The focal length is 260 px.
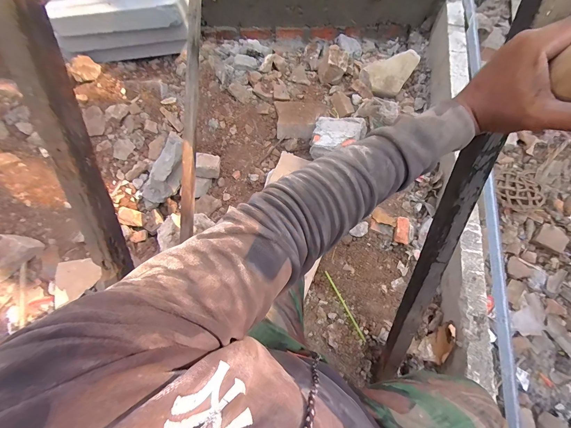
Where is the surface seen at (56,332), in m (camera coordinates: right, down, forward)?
(-0.141, 0.073, 0.163)

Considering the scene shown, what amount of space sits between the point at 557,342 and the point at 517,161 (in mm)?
828

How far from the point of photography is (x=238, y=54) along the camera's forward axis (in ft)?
4.352

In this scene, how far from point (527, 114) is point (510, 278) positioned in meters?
1.197

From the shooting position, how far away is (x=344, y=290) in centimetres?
90.6

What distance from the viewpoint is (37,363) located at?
0.149 meters

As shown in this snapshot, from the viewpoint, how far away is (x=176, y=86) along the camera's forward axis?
1258mm

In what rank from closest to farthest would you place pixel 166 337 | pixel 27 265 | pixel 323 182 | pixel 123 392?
1. pixel 123 392
2. pixel 166 337
3. pixel 323 182
4. pixel 27 265

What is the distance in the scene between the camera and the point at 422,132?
0.992 ft

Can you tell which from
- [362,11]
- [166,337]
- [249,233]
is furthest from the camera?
[362,11]

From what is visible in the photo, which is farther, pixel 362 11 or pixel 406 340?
pixel 362 11

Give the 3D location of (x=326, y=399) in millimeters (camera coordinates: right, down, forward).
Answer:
(51, 230, 328)

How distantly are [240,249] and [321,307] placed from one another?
712 millimetres

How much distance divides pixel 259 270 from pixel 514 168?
1592mm

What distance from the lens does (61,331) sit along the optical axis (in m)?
0.164

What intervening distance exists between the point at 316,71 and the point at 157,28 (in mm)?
779

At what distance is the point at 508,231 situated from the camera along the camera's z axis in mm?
1204

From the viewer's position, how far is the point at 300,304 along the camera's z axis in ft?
1.882

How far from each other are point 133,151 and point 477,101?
45.12 inches

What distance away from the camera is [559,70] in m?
0.250

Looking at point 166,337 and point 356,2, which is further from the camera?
point 356,2

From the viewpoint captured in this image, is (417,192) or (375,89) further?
(375,89)

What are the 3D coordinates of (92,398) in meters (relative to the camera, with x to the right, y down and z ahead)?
(-0.106, 0.102, 0.146)
